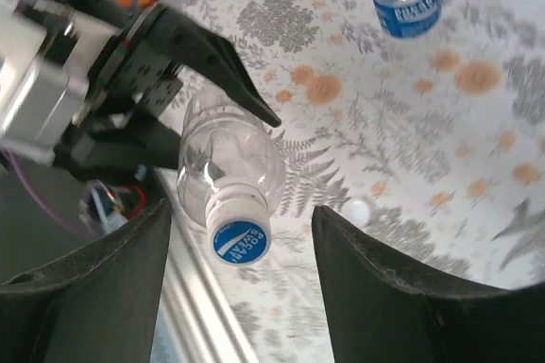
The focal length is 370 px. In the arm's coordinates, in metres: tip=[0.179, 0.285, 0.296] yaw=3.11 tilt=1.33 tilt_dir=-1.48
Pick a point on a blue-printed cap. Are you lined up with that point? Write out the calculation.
Blue-printed cap: pixel (240, 242)
Where the gripper would land if lowered vertically: (260, 223)
Error right in the image ≈ -0.011 m
Error up in the image ≈ -0.007 m
Image right, in the arm's axes = (cos(yaw), sin(yaw)) = (cos(3.11), sin(3.11)) = (-1.000, 0.032)
Image up, in the arm's axes = (-sin(yaw), cos(yaw)) = (-0.032, -1.000)
Move = error right · image right + error up · image up = -0.011 · (-1.000, 0.032) + (-0.007) · (-0.032, -1.000) = (0.011, 0.007) m
Target = tip + move = (0.179, 0.285) + (0.011, 0.007) = (0.190, 0.292) m
Length of the move = √(0.011² + 0.007²) = 0.013 m
Lined up (within 0.02 m)? 0.013 < 0.02, so yes
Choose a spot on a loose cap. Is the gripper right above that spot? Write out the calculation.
Loose cap: pixel (354, 213)
Where the gripper would land if lowered vertically: (260, 223)
Error right in the image ≈ -0.002 m
Error up in the image ≈ 0.077 m
Image right, in the arm's axes = (cos(yaw), sin(yaw)) = (cos(3.11), sin(3.11)) = (-1.000, 0.032)
Image up, in the arm's axes = (-sin(yaw), cos(yaw)) = (-0.032, -1.000)
Move = error right · image right + error up · image up = -0.002 · (-1.000, 0.032) + 0.077 · (-0.032, -1.000) = (0.000, -0.077) m
Target = tip + move = (0.179, 0.285) + (0.000, -0.077) = (0.179, 0.208) m
Length of the move = √(0.000² + (-0.077)²) = 0.077 m
Lined up (within 0.02 m)? 0.077 ≥ 0.02, so no
